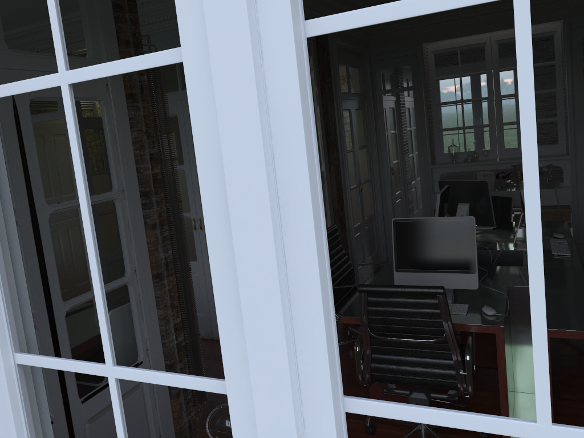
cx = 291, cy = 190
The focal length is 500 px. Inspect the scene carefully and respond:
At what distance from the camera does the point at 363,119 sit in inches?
240

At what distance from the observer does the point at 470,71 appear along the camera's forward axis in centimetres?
612

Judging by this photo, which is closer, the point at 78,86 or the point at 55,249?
the point at 55,249

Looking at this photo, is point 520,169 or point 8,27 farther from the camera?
point 520,169

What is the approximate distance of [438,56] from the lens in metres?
6.25

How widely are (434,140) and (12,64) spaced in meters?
5.26

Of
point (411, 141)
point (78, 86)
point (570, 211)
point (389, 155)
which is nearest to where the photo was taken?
point (78, 86)

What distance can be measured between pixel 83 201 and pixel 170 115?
145 inches

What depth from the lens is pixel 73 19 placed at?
444 centimetres

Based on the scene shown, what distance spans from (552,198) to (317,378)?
568 centimetres

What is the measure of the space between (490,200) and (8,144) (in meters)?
3.66

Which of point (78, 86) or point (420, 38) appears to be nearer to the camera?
point (78, 86)

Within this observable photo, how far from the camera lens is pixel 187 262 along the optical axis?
2.90 metres

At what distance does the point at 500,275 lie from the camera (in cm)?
330

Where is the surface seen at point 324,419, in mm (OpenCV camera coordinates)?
(48, 337, 745)

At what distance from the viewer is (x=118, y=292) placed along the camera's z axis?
2.49 metres

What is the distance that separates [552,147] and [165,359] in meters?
5.04

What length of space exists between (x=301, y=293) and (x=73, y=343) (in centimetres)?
188

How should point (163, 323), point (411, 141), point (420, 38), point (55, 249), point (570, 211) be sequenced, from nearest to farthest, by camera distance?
1. point (55, 249)
2. point (163, 323)
3. point (570, 211)
4. point (420, 38)
5. point (411, 141)

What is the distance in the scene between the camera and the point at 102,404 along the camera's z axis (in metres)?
2.35

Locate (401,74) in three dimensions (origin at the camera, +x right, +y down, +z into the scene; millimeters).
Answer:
(1334, -1414, 6166)

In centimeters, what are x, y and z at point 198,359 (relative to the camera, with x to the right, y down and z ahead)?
(-55, 99, 295)

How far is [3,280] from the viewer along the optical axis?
106 cm
